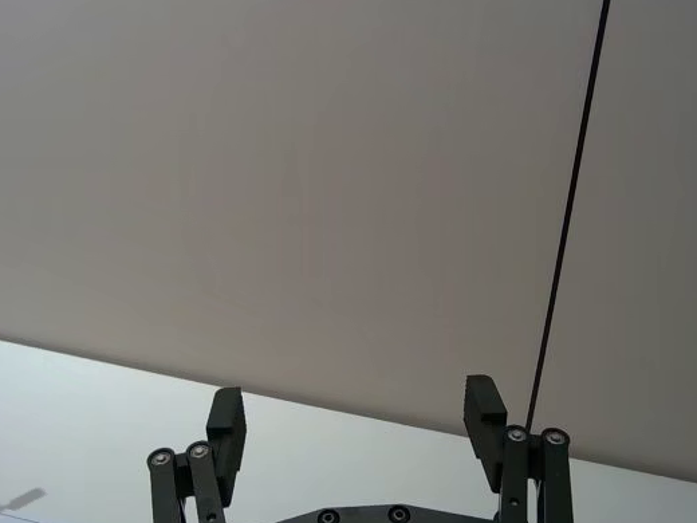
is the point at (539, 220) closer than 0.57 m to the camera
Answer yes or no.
Yes.
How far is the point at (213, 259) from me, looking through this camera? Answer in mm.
501 mm.
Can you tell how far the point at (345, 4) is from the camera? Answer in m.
0.411 m.
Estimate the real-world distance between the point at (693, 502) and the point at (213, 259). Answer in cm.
45.9 cm.
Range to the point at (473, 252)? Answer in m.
0.439 m.
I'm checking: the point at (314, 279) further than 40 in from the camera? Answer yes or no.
No.
